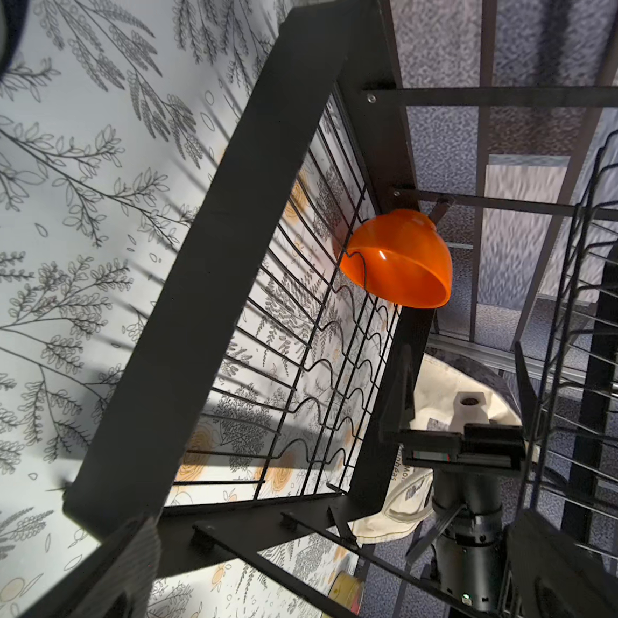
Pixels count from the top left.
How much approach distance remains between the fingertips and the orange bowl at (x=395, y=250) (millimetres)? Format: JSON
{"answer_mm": 228}

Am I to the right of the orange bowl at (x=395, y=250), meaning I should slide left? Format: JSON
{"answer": false}

